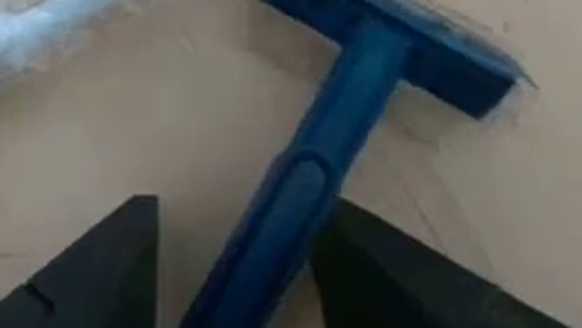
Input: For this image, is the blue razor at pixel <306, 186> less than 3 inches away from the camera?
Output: No
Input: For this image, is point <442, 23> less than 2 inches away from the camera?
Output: No
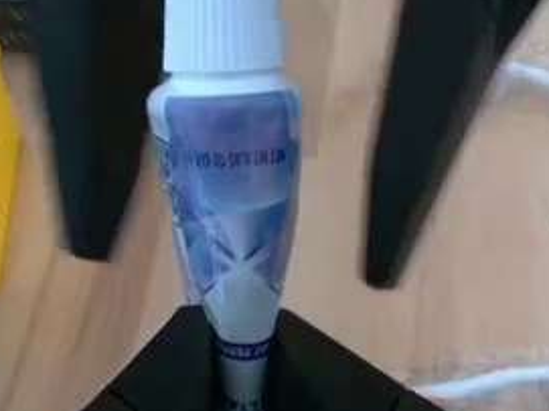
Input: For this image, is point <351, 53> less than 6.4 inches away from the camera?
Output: No
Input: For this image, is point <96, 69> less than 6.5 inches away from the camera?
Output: Yes
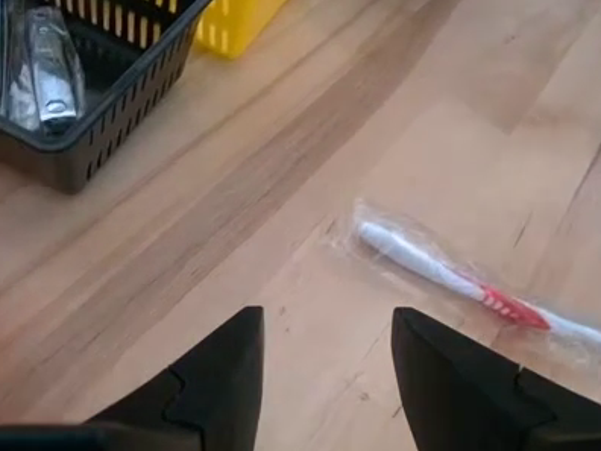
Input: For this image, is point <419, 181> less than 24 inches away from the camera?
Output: Yes
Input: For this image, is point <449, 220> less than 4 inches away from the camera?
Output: No
